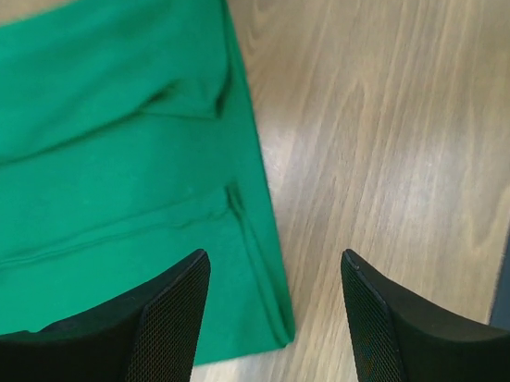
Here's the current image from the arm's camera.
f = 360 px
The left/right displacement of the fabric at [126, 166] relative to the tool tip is 10.4 cm left.
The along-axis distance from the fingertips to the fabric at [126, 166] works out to 9.8 cm.
